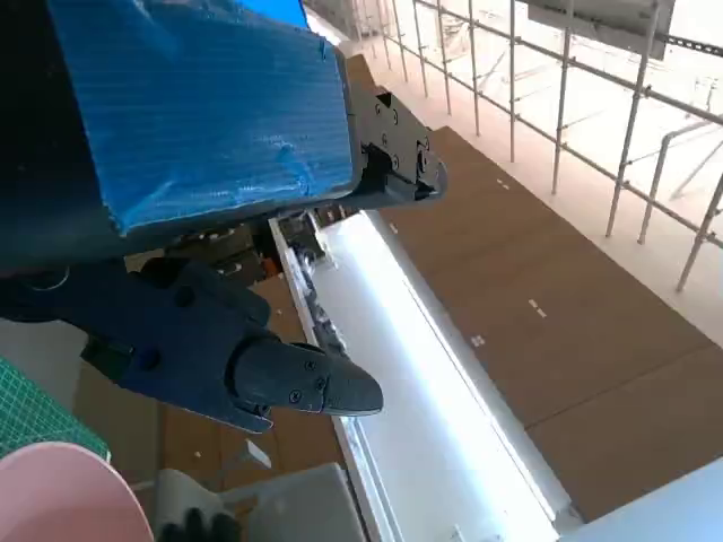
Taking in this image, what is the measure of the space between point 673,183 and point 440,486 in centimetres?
203.4

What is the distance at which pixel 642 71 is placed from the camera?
215.3 cm

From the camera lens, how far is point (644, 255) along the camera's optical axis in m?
2.377

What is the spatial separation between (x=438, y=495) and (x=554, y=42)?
270.3 centimetres

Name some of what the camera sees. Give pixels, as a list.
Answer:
- pink bowl [62,497]
- white wire rack [565,92]

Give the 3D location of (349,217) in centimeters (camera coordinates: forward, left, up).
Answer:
(335.1, 7.9, 42.7)

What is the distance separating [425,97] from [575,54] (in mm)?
1645

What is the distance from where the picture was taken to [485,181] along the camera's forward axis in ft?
9.250

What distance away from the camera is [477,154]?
3037mm

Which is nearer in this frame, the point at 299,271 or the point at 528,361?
the point at 528,361

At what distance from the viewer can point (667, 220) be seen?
2465 millimetres

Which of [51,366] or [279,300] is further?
[279,300]

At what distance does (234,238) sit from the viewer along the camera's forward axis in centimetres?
322.3

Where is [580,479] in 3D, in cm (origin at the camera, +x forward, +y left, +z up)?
(157.3, -78.8, -73.7)

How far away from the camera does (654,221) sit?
248.7cm

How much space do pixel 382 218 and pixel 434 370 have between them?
106.2 centimetres

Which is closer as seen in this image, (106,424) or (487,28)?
(106,424)

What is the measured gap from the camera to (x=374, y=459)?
205.5 cm
